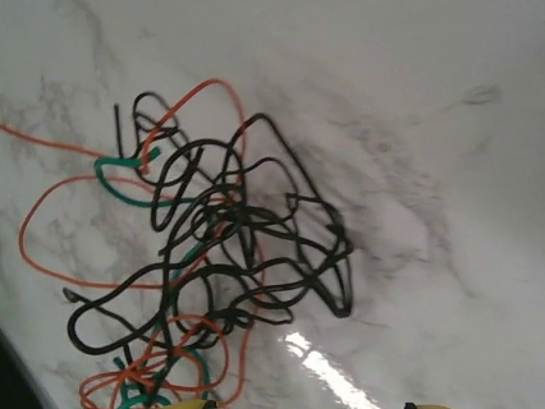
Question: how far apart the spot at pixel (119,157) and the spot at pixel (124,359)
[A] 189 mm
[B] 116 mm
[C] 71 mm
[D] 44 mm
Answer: B

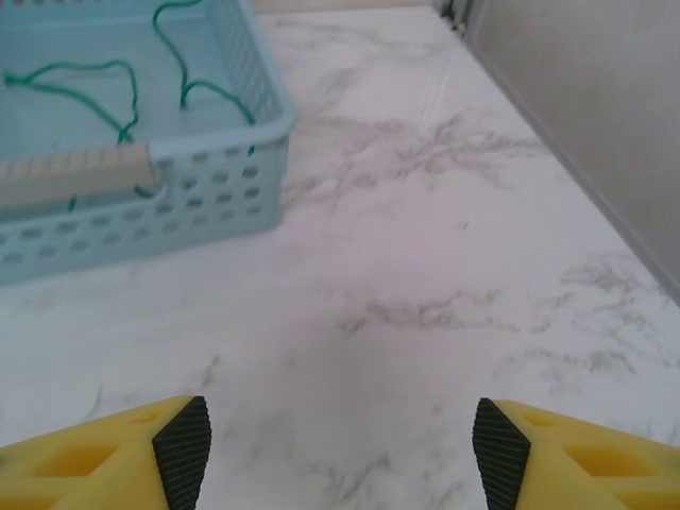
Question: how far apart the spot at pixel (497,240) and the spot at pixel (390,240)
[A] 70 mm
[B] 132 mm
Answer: A

